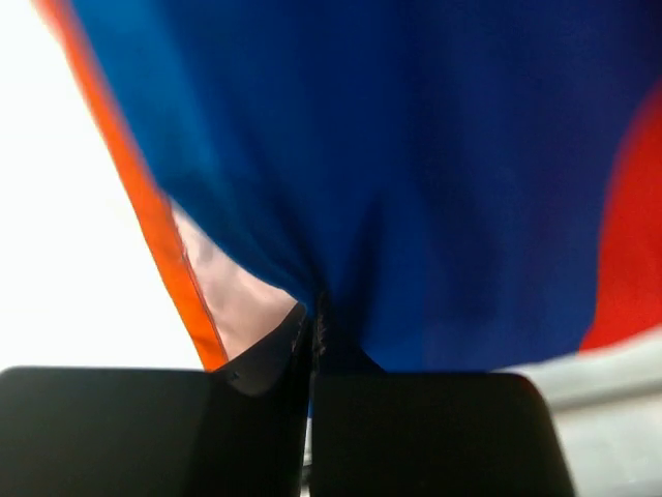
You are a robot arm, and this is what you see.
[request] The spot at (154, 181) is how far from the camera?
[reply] 0.134 m.
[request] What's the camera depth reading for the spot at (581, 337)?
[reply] 0.195 m.
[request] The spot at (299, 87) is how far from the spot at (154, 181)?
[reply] 0.058 m.
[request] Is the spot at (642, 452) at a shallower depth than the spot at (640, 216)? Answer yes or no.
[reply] No.
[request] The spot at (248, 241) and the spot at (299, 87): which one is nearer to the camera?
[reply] The spot at (299, 87).
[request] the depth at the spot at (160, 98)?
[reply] 0.116 m.
